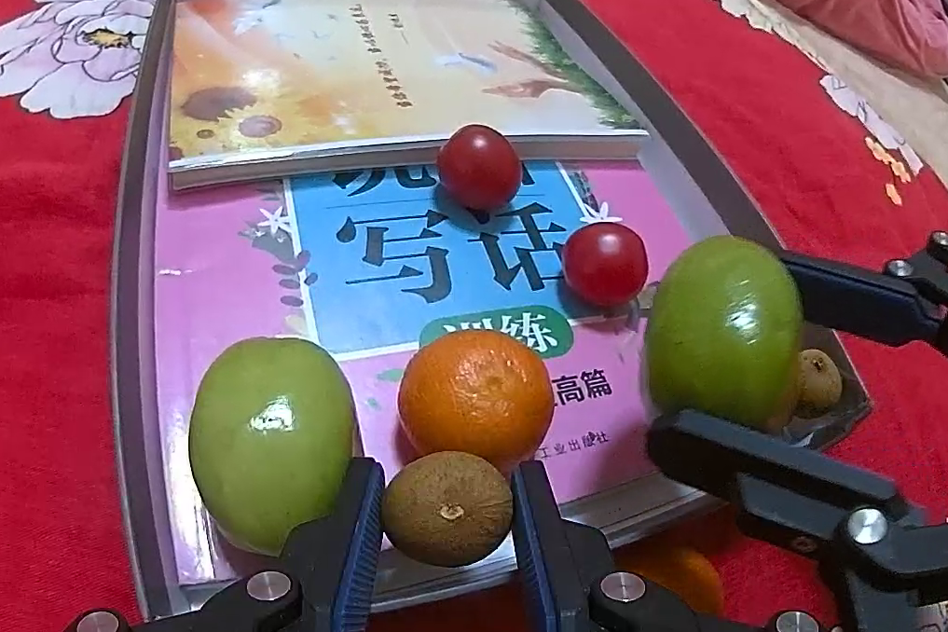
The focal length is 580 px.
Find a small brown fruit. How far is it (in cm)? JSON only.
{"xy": [446, 508], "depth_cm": 10.5}
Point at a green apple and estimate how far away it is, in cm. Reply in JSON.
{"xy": [275, 407], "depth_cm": 11.1}
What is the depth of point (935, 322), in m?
0.109
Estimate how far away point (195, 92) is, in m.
0.199
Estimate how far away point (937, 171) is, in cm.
39.1
